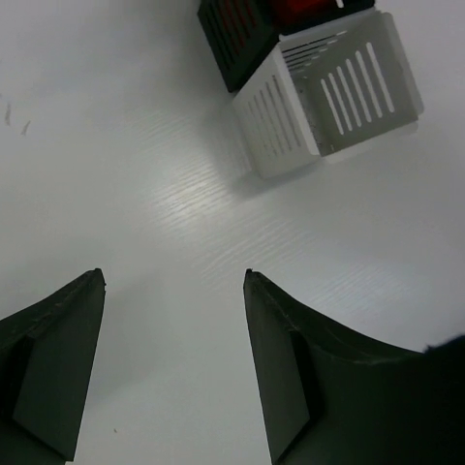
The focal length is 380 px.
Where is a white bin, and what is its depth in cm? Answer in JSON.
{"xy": [333, 89], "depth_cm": 31.2}
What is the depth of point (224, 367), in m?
0.330
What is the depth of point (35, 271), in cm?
30.7
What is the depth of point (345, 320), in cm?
34.7
